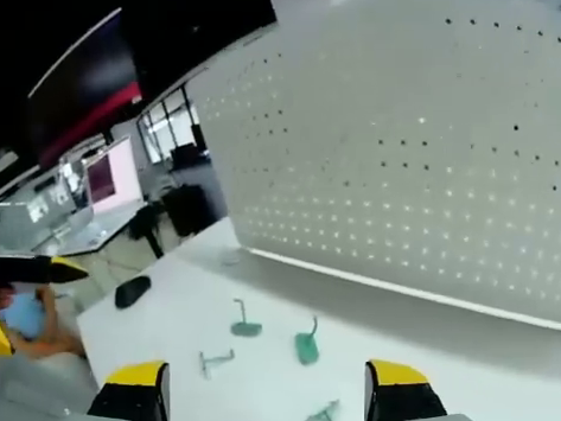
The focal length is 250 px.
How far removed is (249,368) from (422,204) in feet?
0.909

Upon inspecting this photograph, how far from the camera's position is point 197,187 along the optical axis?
260.5 cm

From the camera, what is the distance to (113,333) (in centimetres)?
34.5

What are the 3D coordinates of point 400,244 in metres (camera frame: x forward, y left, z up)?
(0.291, -0.152, -0.039)

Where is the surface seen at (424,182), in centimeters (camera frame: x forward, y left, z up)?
(24.1, -15.5, 3.6)

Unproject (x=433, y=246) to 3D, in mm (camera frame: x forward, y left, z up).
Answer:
(260, -184, -36)

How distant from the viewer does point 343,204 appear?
32.6 centimetres

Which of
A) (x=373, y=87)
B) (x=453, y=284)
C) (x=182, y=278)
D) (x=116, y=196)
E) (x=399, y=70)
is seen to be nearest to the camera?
(x=399, y=70)

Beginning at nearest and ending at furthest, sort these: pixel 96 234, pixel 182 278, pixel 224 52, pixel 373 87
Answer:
pixel 373 87 → pixel 182 278 → pixel 96 234 → pixel 224 52

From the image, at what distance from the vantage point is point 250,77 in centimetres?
32.3

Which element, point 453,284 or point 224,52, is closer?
point 453,284

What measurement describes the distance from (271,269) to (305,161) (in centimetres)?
21.0

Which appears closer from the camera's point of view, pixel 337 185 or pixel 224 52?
pixel 337 185

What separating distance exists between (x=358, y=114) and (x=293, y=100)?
8.8cm

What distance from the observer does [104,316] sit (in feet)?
1.316

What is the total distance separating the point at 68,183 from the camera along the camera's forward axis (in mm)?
4059

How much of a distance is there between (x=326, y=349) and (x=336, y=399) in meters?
0.069

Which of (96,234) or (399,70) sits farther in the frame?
(96,234)

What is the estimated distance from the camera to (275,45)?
27.6 cm

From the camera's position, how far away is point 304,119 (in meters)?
0.306

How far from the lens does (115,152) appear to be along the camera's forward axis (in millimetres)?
718

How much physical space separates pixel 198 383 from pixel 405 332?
25.9 centimetres

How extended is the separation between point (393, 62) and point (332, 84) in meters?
0.078
